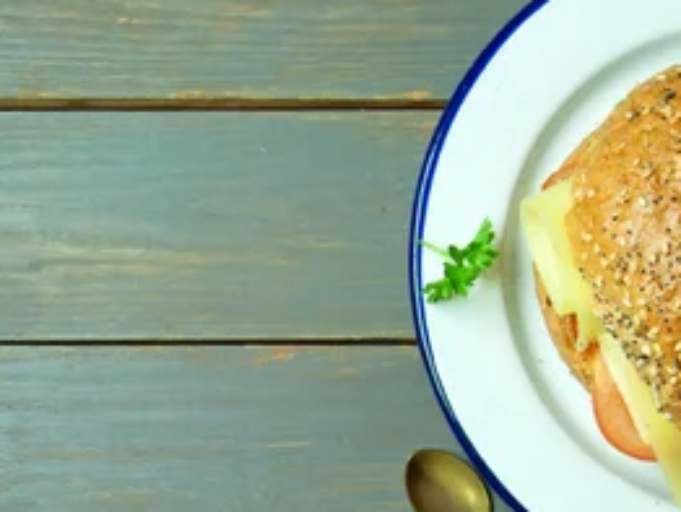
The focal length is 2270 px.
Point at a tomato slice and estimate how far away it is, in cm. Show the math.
Location: (617, 417)
Edges: (596, 354), (638, 458)
Span in pixels = sqrt((638 - 596)**2 + (458 - 354)**2) = 112 px
Actual span ~ 3.1 cm
Depth = focal length * actual span / span in pixels = 2270 * 3.1 / 112 = 62.8 cm
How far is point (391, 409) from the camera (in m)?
0.655
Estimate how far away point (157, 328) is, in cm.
65.9
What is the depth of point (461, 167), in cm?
62.3
